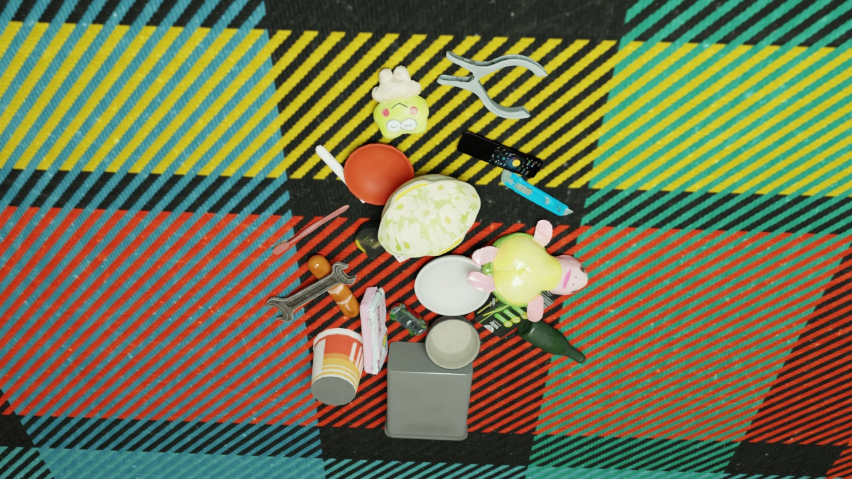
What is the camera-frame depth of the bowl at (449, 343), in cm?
127.9
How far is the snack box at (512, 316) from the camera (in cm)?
125.4
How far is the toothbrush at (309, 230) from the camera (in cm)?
115.9
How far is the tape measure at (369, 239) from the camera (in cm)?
115.0
